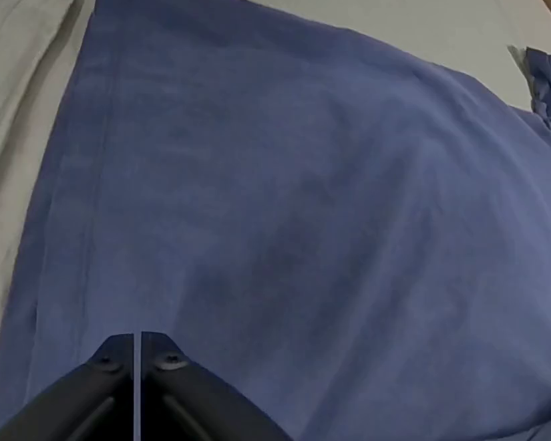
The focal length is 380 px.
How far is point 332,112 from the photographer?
220 millimetres

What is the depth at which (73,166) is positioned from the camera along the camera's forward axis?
152mm

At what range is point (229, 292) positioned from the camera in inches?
6.54

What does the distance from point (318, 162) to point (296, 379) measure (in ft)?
0.360

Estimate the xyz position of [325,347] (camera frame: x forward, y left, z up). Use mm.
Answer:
(179, -27, -60)

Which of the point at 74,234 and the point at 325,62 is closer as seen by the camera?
the point at 74,234

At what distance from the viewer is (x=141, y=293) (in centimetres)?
14.9

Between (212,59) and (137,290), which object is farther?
(212,59)

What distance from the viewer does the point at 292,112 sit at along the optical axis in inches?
8.25

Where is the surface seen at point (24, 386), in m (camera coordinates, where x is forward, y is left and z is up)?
(0.119, 0.092, -0.070)

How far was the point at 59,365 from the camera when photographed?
127mm

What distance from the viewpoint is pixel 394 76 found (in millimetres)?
262

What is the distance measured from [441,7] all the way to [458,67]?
9.2 cm

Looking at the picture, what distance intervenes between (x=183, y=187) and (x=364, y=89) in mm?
142

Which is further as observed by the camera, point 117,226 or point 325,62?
point 325,62

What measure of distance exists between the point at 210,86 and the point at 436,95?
7.09 inches

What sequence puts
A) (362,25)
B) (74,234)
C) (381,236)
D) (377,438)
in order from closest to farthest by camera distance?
(74,234), (377,438), (381,236), (362,25)

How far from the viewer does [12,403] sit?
0.114 m

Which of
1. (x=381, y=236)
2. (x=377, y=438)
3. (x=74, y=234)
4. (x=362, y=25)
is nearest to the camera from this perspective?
(x=74, y=234)

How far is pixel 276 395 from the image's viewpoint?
0.535 feet

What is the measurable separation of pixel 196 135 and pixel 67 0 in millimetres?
123

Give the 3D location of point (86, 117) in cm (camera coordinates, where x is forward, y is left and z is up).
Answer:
(16.1, 8.9, 5.0)

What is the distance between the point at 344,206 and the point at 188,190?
8.4 cm
